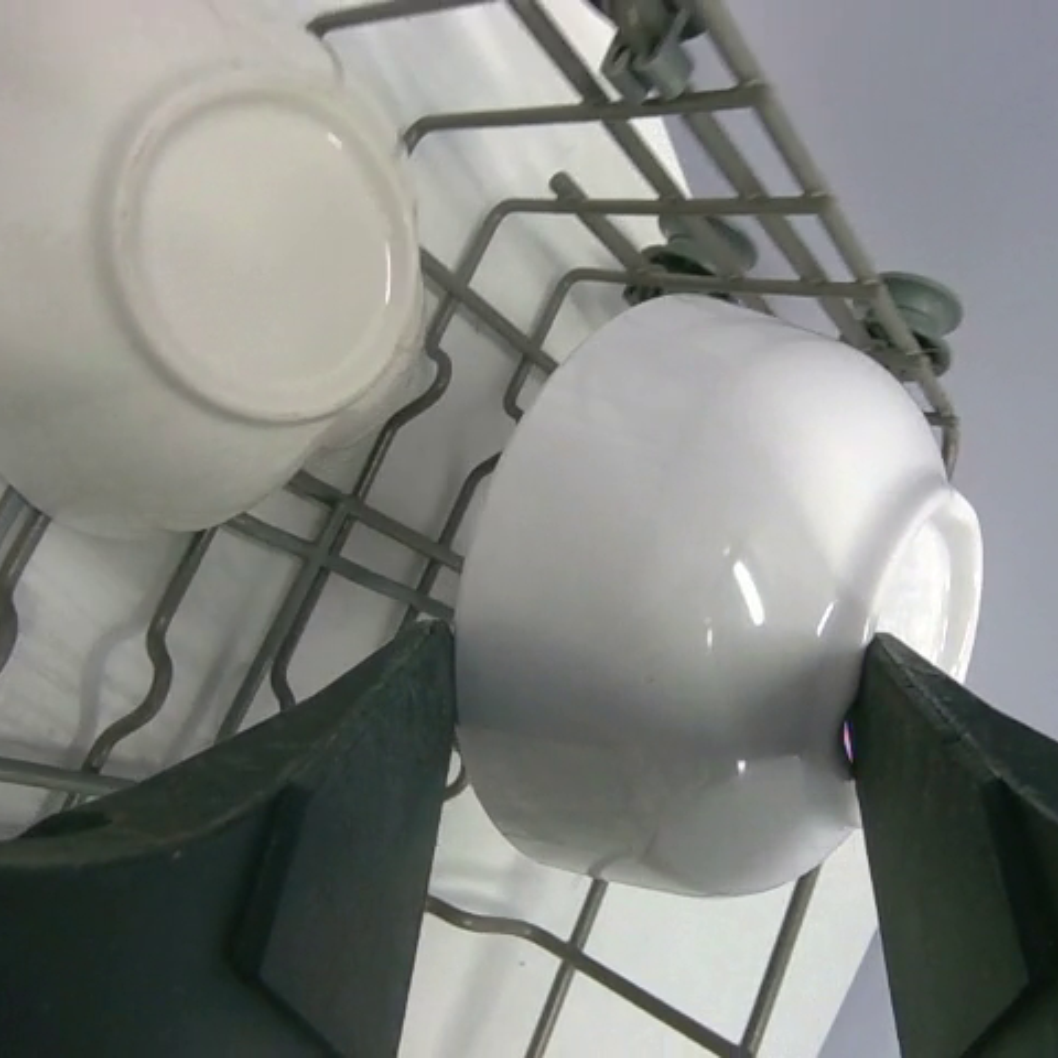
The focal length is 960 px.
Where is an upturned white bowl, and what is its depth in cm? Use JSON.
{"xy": [120, 245], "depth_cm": 12.9}
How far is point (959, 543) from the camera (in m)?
0.159
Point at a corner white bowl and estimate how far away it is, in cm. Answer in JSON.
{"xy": [691, 598], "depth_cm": 13.1}
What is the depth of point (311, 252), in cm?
14.9
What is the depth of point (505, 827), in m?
0.154
